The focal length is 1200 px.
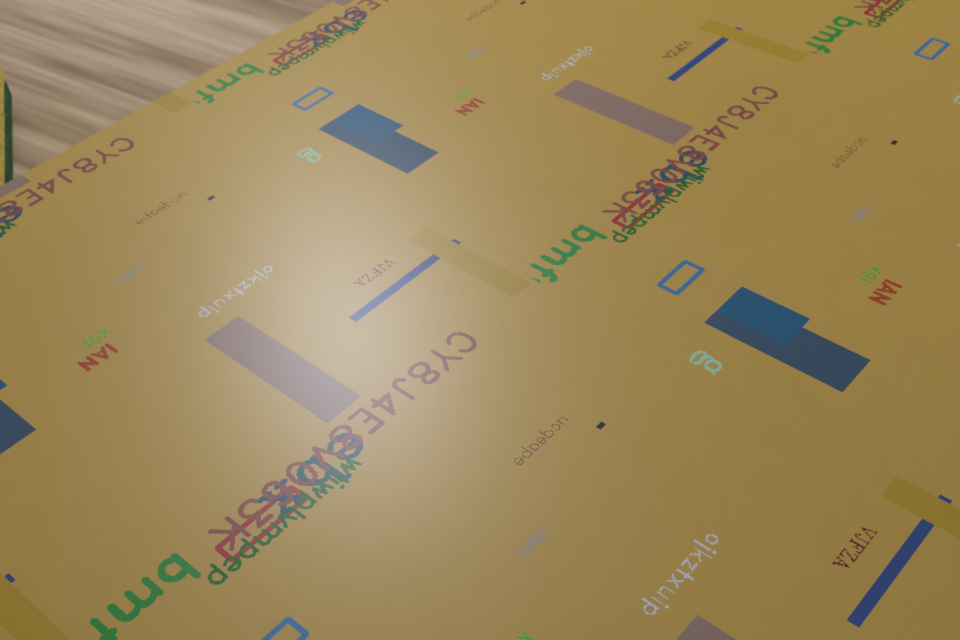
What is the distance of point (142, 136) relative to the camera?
0.767 feet

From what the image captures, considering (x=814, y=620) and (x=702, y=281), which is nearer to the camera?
(x=814, y=620)

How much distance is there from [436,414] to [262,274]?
0.147 ft

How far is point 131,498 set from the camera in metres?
0.17

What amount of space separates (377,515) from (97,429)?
0.05 meters

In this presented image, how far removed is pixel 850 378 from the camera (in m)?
0.18

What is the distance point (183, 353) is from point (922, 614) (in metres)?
0.11

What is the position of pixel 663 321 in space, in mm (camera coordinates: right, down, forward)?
(29, 0, 188)

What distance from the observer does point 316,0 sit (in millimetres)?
381

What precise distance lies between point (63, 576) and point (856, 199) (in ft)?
0.46

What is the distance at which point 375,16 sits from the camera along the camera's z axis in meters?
0.26

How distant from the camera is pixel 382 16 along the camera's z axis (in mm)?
263

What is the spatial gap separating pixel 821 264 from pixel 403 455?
0.251 ft

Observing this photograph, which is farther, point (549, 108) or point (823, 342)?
point (549, 108)

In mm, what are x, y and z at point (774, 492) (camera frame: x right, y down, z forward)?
(40, 23, 163)

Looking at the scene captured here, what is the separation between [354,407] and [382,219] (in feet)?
0.15

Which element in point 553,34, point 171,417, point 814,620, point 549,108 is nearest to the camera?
point 814,620

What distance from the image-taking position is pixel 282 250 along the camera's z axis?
0.676 feet

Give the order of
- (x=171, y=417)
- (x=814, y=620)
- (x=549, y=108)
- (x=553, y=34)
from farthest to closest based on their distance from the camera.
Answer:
1. (x=553, y=34)
2. (x=549, y=108)
3. (x=171, y=417)
4. (x=814, y=620)

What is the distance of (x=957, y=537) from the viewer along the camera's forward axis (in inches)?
6.14

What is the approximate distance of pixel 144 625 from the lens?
0.15 meters

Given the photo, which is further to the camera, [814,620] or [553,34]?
[553,34]

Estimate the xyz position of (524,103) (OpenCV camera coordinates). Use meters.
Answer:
(0.009, -0.042, 0.235)
